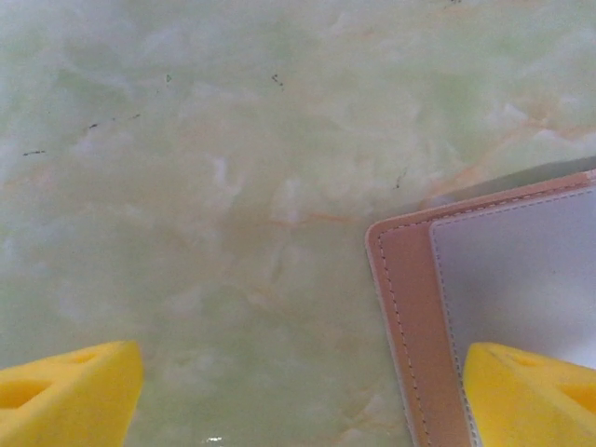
The sideways correction needed to align the end effector with the wallet located at (495,267) is 53 mm to the right.
Seen from the wrist camera, the wallet located at (495,267) sits off the gripper axis vertically, at 14 mm up.
In the gripper's forward direction, the gap from the tips to the wallet located at (495,267) measures 13 mm.
